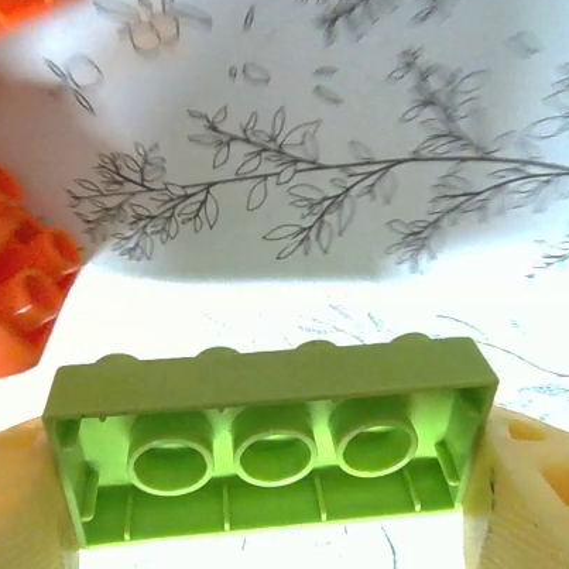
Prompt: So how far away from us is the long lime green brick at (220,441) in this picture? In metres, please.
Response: 0.085 m

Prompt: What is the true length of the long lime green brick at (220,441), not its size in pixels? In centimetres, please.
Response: 6.3 cm

